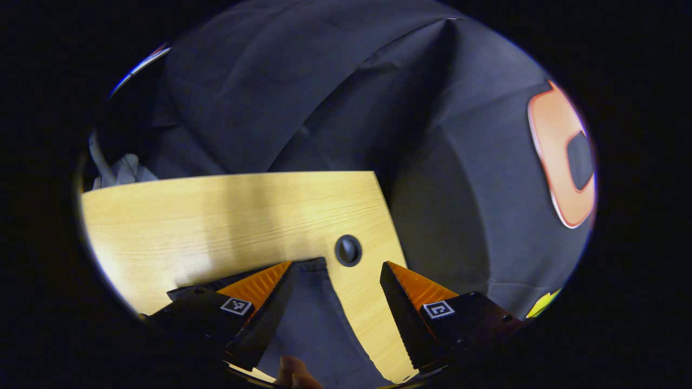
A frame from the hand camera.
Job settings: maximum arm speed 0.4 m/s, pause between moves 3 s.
(1) Estimate the distance from the camera to pixel [376, 246]. Tell me briefly.
Solution: 11 in from the camera.
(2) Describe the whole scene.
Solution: A wide-angle view looks past two gripper jaws with orange parts toward a light wooden surface with a round dark fitting in it. Dark fabric covers much of the background, and an orange-pink shape with a pale edge is on the right. The corners of the image are black.
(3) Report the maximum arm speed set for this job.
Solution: 0.4 m/s
(4) How much is the distance from the round black grommet at [348, 250] to the light wooden table at [217, 221]? Tell me briefly.
Solution: About 7 in.
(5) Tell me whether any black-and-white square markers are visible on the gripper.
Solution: Yes, there are black-and-white square markers on the gripper.
(6) Tell me how far into the scene pixel [401, 86] sits, measured from the camera. Tell me briefly.
Solution: That's 8 in.
(7) Of the point at [312, 265] and the round black grommet at [348, 250], which has the smaller depth? Tell me briefly.
Solution: The point at [312, 265].
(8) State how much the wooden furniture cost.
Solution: Can't tell from the photo.
